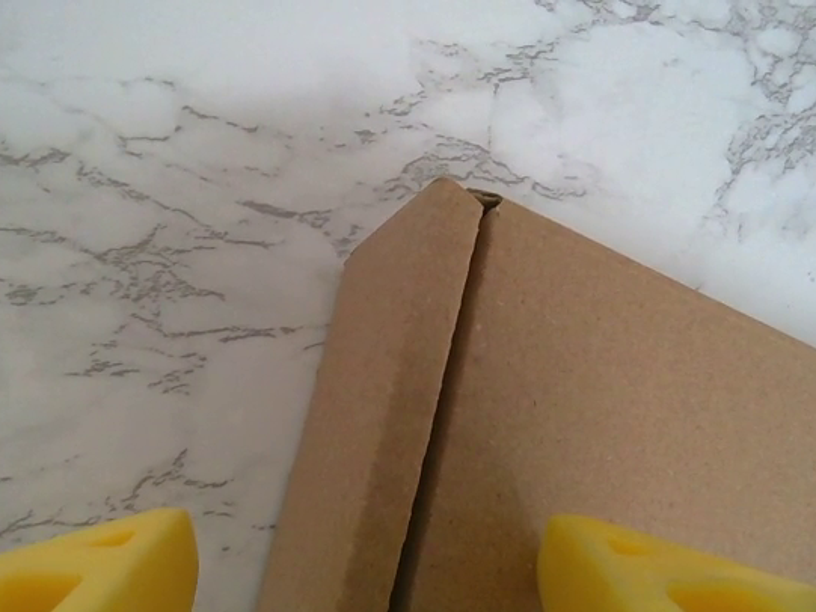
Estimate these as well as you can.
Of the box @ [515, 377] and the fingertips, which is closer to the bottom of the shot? the fingertips
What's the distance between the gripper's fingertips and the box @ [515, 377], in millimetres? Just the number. 36
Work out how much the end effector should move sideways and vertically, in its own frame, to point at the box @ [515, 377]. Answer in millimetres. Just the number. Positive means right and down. (24, -21)
